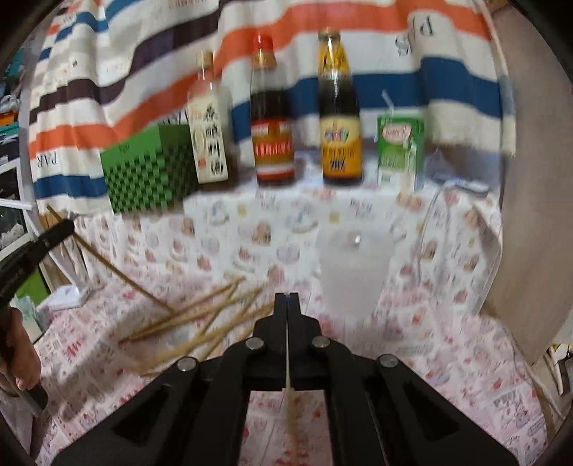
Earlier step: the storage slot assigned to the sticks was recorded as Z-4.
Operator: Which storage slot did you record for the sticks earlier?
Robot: The storage slot recorded for the sticks was Z-4.
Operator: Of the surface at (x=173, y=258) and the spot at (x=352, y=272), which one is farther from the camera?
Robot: the surface at (x=173, y=258)
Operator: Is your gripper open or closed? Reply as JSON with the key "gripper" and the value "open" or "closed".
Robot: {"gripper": "unclear", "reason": "the dark parts at the bottom edge don't plainly show whether the jaws are open or closed"}
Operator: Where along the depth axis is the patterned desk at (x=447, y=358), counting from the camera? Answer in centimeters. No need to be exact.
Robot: ~17 cm
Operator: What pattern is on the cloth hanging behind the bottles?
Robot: It has wavy horizontal stripes in orange, blue and dark colours on white.
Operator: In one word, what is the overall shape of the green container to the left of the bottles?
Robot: Boxy
